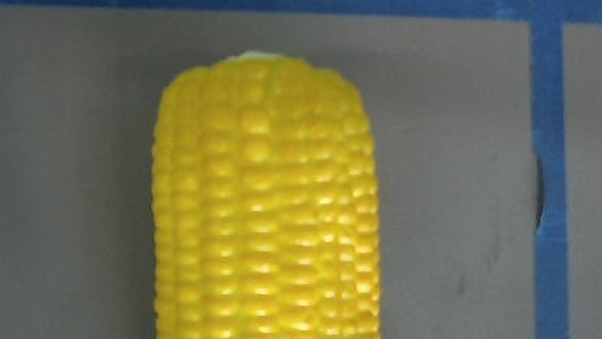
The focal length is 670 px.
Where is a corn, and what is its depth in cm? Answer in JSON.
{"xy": [267, 182], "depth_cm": 13.3}
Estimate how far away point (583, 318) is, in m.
0.18
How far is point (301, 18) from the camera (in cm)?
18.1
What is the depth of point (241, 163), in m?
0.13
